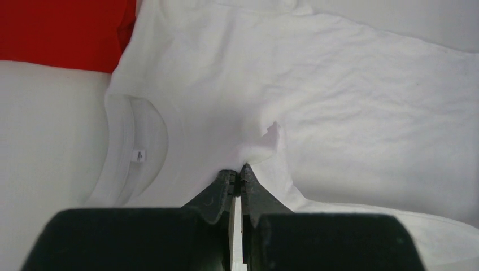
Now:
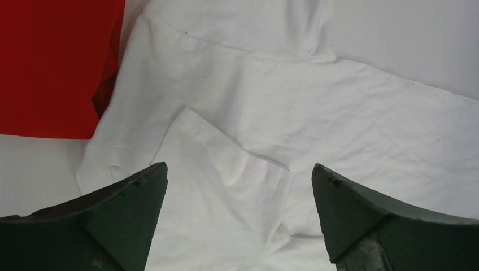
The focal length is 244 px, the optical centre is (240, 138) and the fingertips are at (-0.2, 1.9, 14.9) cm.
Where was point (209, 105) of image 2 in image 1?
[209, 49]
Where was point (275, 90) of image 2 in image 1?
[263, 38]
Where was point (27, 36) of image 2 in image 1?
out of view
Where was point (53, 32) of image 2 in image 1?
out of view
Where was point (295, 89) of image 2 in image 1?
[280, 37]
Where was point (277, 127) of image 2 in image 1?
[267, 69]
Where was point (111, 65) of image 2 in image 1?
[130, 14]
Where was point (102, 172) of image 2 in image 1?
[123, 100]
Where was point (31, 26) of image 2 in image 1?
out of view
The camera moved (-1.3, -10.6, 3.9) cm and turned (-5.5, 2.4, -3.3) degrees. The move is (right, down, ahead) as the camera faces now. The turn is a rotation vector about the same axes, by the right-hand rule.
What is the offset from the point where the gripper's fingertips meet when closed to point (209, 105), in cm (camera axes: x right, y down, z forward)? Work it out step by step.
In image 1: (209, 49)
Lens distortion: small
Corrected for the turn = (209, 49) rotated by (5.5, -2.4, 3.3) degrees = (203, 19)
Parallax in y = 19 - 105 = -86 px
Pixels from centre = 19 - 138 = -119 px
Depth = (focal length · move down - pixels from centre · move ahead) / parallax = (244 · (-10.6) - (-119) · 3.9) / (-86) = (-2586.4 - (-464.1)) / (-86) = -2122.3 / (-86) = 24.7 cm
Right of the camera = (x - centre x) · depth / focal length = (209 - 240) · 24.7 / 244 = -3.1 cm
Down from the camera = (y - centre y) · depth / focal length = (105 - 138) · 24.7 / 244 = -3.3 cm
From the fingertips = (right, down, depth) - fingertips = (-3.1, -3.3, 24.7) - (-0.2, 1.9, 14.9) = (-2.9, -5.2, 9.8) cm
Between the fingers? no
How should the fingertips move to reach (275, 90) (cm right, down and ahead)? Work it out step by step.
In image 1: (263, 38)
Lens distortion: small
Corrected for the turn = (263, 38) rotated by (5.5, -2.4, 3.3) degrees = (260, 11)
Parallax in y = 11 - 90 = -79 px
Pixels from centre = 11 - 138 = -127 px
Depth = (focal length · move down - pixels from centre · move ahead) / parallax = (244 · (-10.6) - (-127) · 3.9) / (-79) = (-2586.4 - (-495.3)) / (-79) = -2091.1 / (-79) = 26.5 cm
Right of the camera = (x - centre x) · depth / focal length = (275 - 240) · 26.5 / 244 = 3.8 cm
Down from the camera = (y - centre y) · depth / focal length = (90 - 138) · 26.5 / 244 = -5.2 cm
From the fingertips = (right, down, depth) - fingertips = (3.8, -5.2, 26.5) - (-0.2, 1.9, 14.9) = (4.0, -7.1, 11.6) cm
Between the fingers? no
